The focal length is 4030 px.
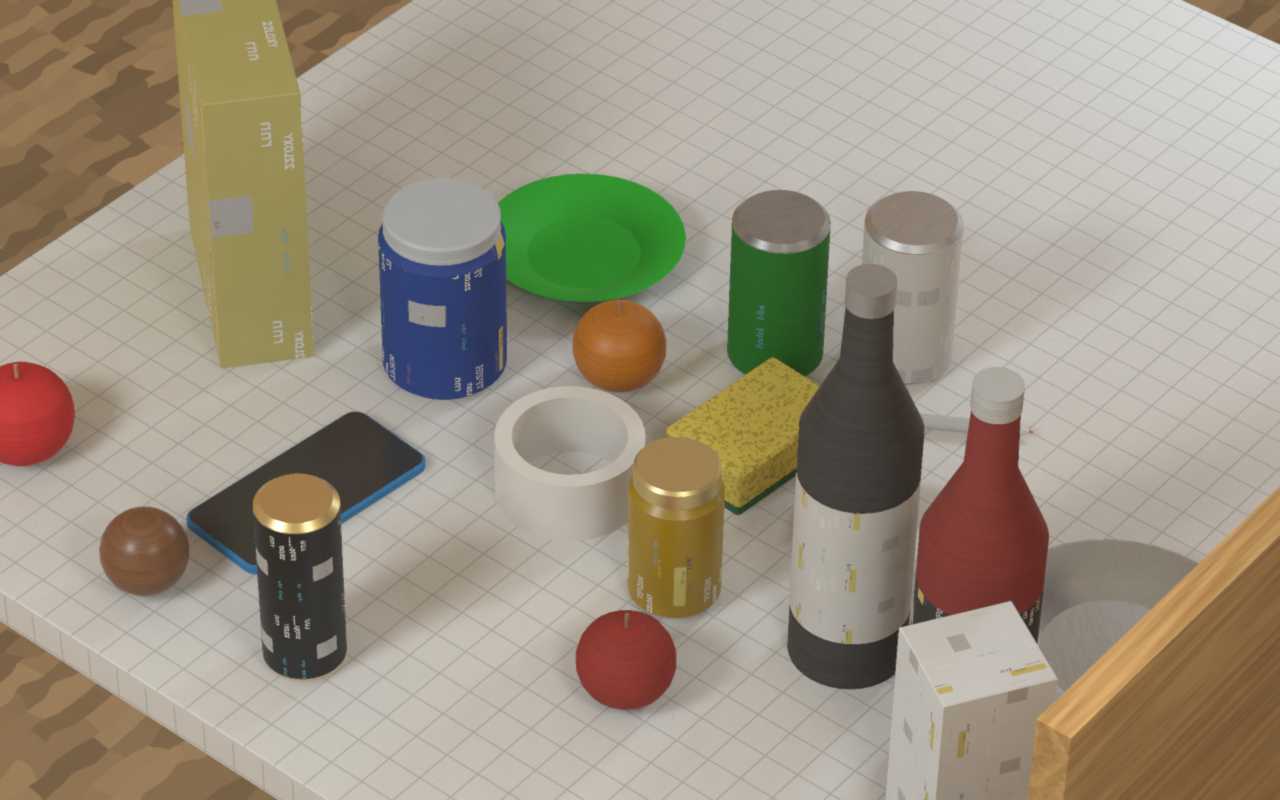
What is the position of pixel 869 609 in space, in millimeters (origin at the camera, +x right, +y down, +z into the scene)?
(141, 129, 2478)

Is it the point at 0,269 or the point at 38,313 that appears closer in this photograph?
the point at 38,313

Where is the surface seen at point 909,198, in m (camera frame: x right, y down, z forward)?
(0.181, -0.135, 2.700)

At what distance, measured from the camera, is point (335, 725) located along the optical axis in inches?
98.15

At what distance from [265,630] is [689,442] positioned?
11.40 inches

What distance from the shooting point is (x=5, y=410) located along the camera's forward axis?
262.4cm

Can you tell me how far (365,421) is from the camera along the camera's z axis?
2.69 m

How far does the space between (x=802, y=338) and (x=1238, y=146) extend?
427 millimetres

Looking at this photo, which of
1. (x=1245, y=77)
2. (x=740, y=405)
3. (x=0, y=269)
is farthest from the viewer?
(x=0, y=269)

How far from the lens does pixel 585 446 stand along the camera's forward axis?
2.68 m

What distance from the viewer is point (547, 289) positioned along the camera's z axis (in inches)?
109.92

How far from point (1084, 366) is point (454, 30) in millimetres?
586

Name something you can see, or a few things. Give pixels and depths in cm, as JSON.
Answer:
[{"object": "jar", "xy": [443, 289], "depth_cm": 265.2}]

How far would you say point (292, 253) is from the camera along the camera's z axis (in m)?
2.69

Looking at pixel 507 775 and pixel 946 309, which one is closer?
pixel 507 775

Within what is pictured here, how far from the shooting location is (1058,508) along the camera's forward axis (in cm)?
265.1

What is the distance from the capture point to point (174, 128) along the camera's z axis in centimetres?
439.8

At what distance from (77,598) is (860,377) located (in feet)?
1.79
